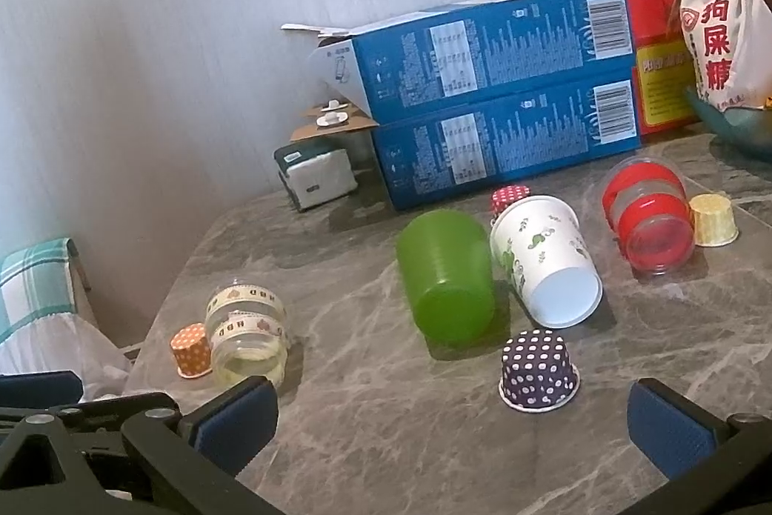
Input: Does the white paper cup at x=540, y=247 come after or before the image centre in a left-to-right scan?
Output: after
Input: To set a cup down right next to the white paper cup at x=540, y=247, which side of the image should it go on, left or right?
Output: right
